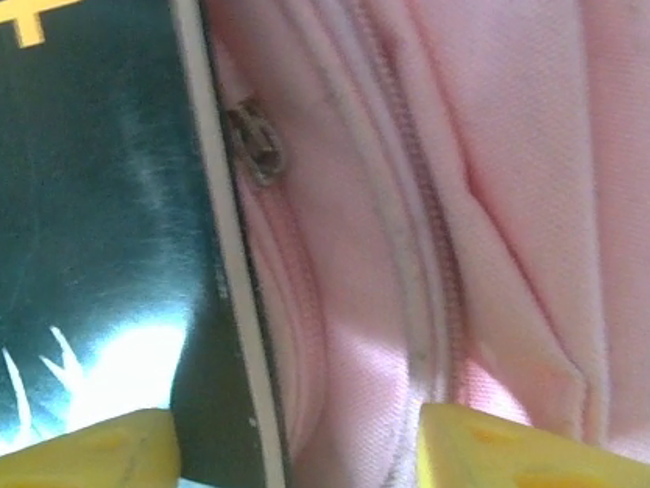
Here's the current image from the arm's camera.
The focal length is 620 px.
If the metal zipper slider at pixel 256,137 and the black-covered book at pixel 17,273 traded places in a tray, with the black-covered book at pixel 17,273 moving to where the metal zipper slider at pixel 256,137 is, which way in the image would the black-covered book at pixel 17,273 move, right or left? Right.
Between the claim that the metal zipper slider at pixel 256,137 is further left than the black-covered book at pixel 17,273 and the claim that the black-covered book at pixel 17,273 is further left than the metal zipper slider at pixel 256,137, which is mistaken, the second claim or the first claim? The first claim.
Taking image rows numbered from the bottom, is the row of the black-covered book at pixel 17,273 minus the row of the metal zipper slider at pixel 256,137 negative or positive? Negative.
